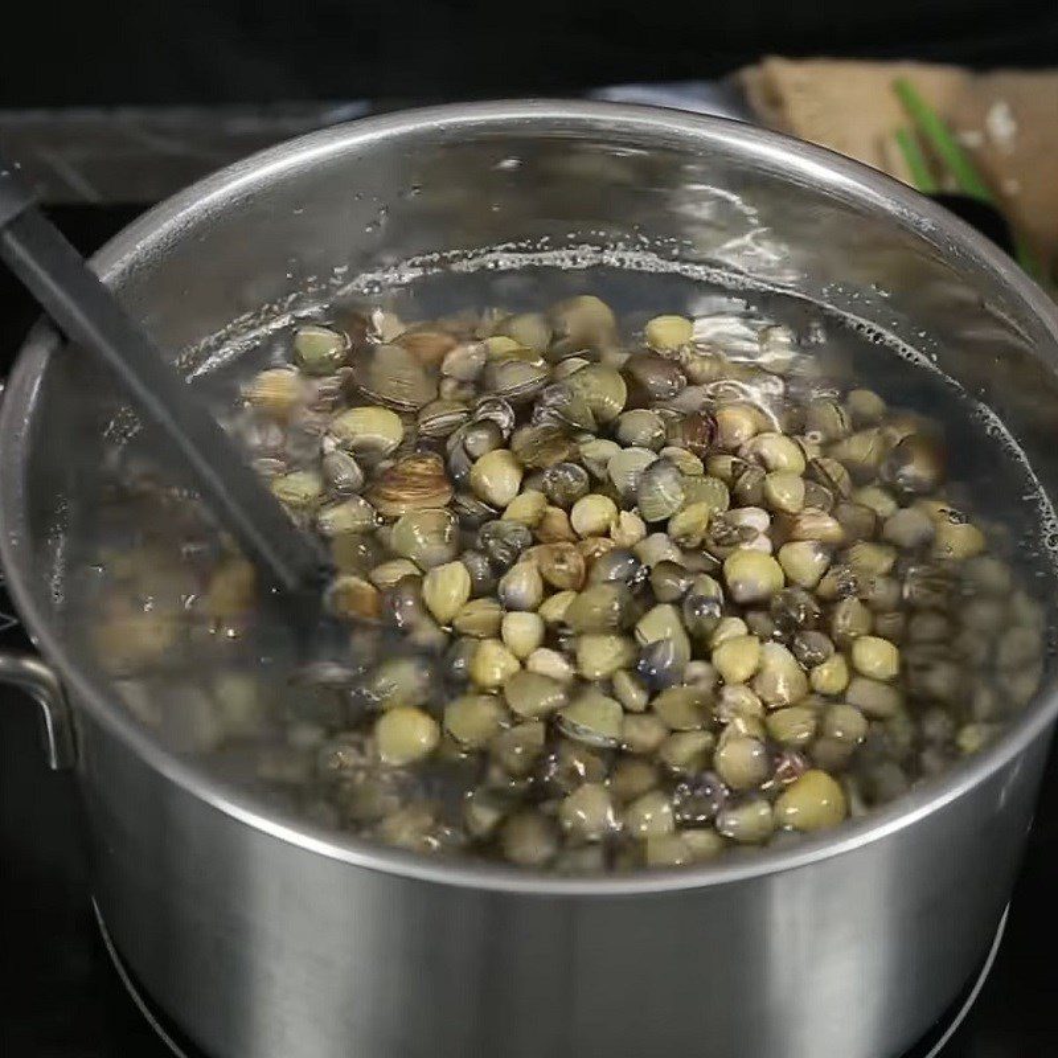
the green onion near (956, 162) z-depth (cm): 89.0
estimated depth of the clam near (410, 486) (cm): 69.3
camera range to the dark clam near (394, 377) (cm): 72.4
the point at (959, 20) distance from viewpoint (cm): 91.8
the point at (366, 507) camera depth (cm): 69.0
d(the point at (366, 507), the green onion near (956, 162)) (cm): 29.1
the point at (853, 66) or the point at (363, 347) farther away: point at (853, 66)
